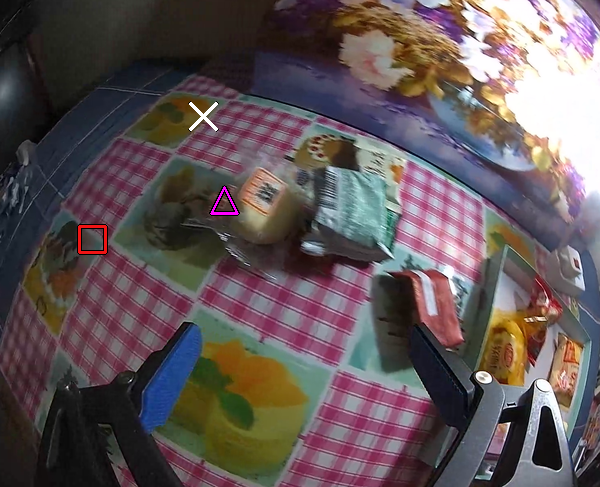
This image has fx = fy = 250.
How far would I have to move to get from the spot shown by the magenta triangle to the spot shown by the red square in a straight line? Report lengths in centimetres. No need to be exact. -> 17 cm
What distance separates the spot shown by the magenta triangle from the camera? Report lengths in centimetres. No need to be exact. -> 18 cm
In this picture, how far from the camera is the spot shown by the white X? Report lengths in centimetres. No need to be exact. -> 29 cm
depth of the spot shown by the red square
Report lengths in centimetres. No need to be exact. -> 20 cm
